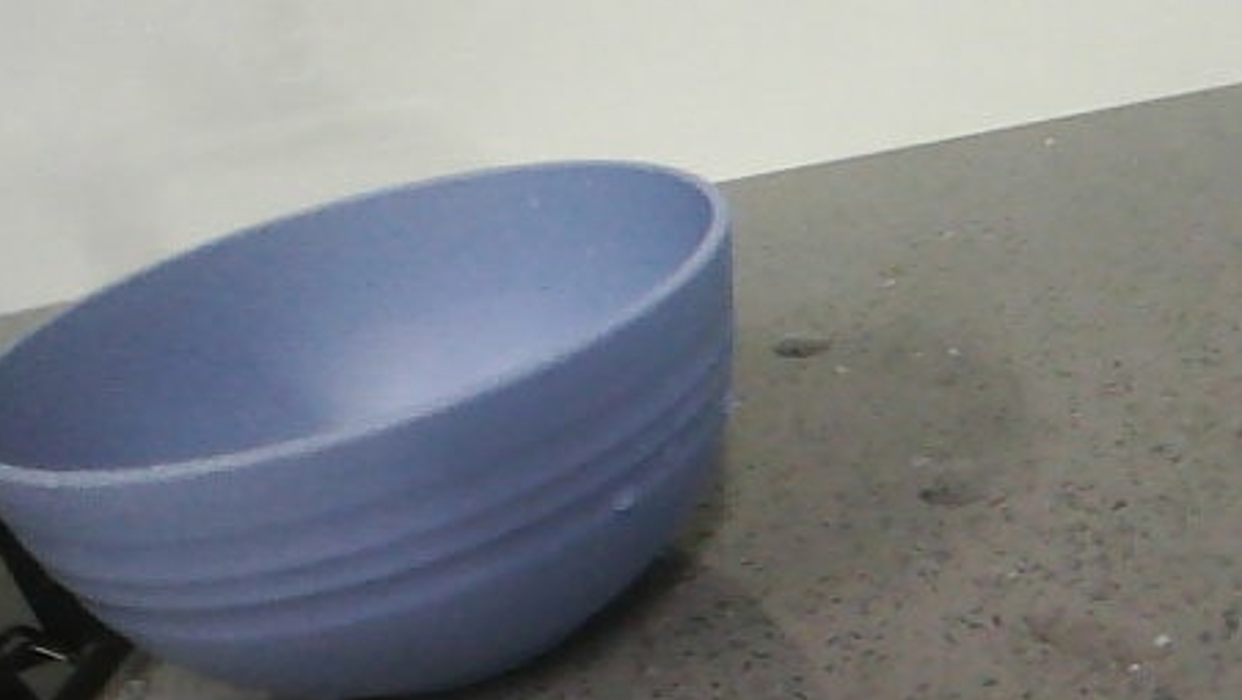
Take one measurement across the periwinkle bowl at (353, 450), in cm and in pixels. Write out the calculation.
Real size ≈ 12.0 cm
Edges: (27, 545), (728, 353)
Apparent size = √((728 − 27)² + (545 − 353)²) = 727 px
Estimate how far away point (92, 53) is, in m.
0.532
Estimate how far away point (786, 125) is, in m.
0.564
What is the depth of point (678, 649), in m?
0.263
